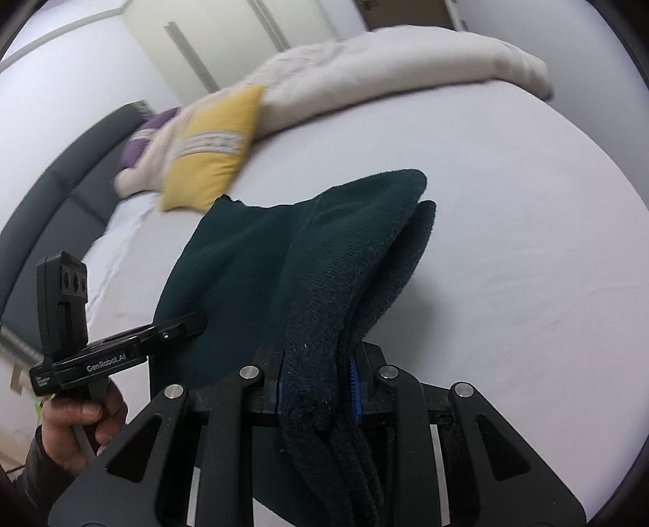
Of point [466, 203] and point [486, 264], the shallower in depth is point [486, 264].
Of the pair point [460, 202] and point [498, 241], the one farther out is point [460, 202].
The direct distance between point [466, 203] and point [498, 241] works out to 8 cm.
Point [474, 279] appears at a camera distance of 25 cm.
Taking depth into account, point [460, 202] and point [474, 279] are 12 cm apart.
